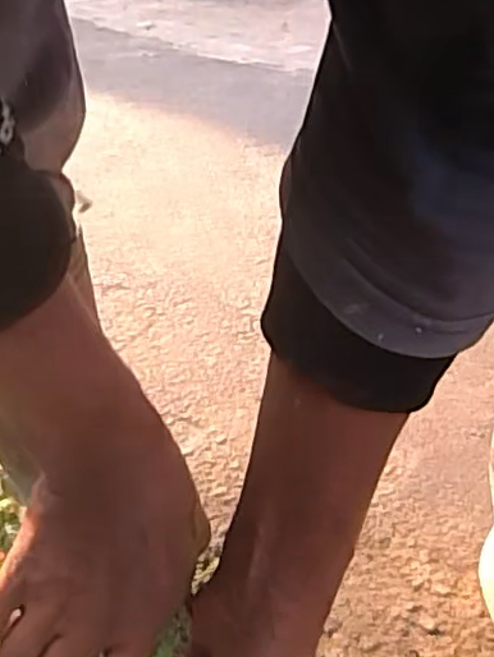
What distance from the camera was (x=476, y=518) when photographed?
650 millimetres

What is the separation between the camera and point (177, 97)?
2.123 meters

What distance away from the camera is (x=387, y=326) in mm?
282

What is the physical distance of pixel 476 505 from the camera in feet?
2.175

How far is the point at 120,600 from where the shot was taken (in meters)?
0.359

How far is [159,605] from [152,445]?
0.268 ft

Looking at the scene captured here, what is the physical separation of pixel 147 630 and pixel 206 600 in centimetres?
3.3

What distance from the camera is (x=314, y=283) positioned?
0.961 feet

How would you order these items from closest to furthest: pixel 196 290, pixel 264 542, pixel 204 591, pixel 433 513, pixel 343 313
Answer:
pixel 343 313
pixel 264 542
pixel 204 591
pixel 433 513
pixel 196 290

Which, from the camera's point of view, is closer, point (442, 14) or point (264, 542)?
point (442, 14)

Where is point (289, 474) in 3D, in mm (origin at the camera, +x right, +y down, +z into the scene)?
(19, 66, 329)

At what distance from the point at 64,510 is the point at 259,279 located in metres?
0.729

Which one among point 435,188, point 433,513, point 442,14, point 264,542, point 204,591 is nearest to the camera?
point 442,14

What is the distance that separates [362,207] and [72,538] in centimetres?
21.0

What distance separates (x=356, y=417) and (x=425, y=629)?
33.8 centimetres

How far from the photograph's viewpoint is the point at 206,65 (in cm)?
212.9

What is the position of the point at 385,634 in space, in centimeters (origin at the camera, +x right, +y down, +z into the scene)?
(11.2, 24.7, 57.3)

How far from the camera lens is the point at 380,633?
57.4 cm

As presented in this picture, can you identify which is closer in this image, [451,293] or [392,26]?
[392,26]

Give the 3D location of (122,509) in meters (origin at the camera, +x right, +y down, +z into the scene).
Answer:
(-0.059, 0.087, 0.354)

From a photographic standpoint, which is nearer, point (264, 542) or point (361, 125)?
point (361, 125)

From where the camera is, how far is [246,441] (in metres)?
0.812

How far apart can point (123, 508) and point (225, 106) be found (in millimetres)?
1740
